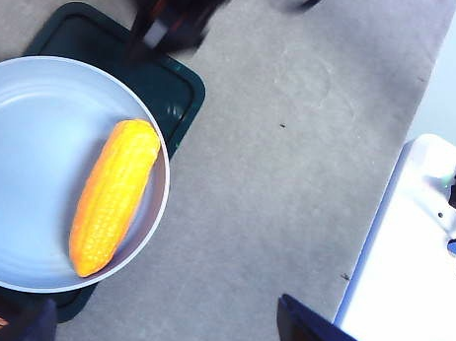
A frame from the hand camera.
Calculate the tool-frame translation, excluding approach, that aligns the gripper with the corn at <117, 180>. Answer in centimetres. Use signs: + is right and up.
-4.3, -4.3
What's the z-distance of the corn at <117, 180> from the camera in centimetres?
37.0
